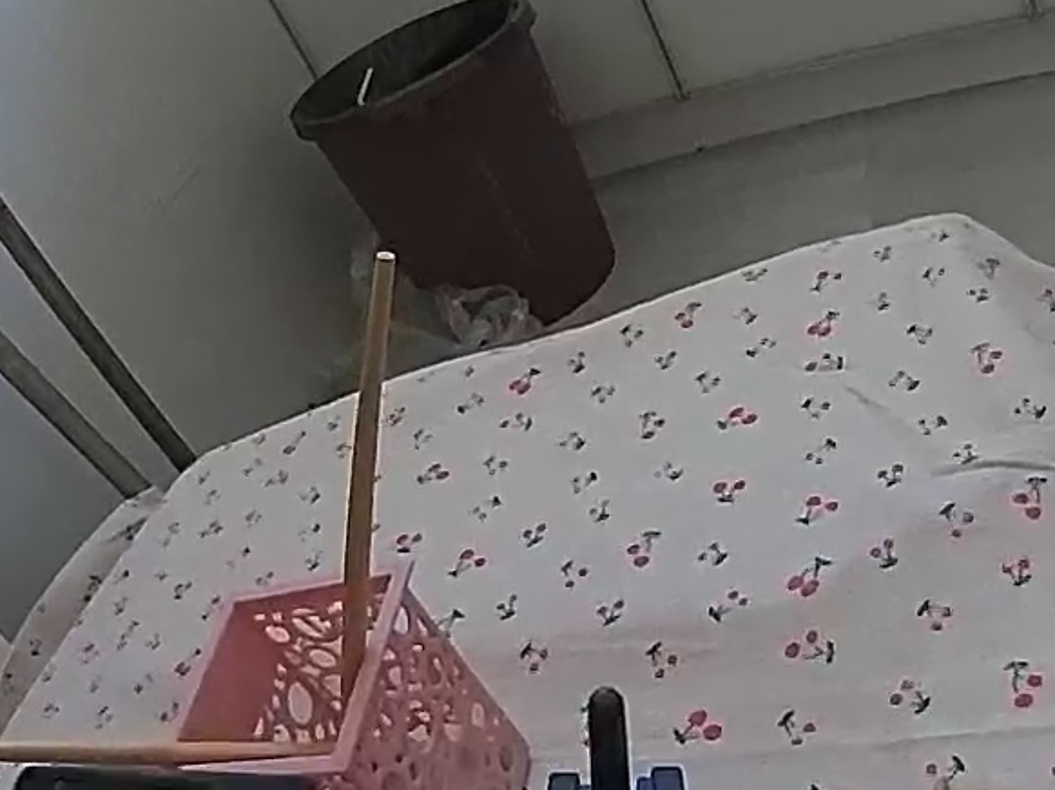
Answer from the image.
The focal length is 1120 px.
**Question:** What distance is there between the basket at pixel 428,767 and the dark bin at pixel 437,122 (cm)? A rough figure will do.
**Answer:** Around 75 cm.

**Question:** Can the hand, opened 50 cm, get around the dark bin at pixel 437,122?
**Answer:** Yes.

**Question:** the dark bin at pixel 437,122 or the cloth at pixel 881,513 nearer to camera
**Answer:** The cloth.

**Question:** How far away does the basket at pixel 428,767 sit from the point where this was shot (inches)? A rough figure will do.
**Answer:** Around 13 in.

